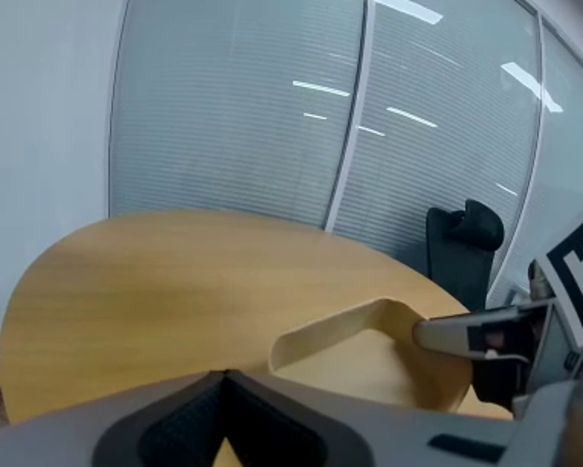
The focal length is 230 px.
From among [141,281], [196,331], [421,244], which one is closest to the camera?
[196,331]

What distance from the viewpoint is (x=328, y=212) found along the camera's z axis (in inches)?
39.07

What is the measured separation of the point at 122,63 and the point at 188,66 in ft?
1.006

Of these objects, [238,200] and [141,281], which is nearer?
[141,281]

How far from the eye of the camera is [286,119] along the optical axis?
88.3cm

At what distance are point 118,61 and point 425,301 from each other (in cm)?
136.6

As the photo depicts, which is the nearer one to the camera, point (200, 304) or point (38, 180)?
point (200, 304)

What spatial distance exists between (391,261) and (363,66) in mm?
748

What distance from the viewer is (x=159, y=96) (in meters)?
0.781

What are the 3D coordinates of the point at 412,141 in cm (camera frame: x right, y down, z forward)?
(51.9, -38.6, 95.8)

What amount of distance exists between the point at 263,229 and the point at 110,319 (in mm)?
523

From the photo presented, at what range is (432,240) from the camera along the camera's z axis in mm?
873

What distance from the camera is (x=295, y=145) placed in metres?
0.915

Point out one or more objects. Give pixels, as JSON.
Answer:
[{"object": "container", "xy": [356, 345]}]

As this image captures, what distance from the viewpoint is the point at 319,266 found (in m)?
0.521

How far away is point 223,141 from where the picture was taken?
87.1 centimetres

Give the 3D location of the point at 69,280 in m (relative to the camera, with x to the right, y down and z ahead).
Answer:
(-0.289, 0.056, 0.208)

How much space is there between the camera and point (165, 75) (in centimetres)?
76.1
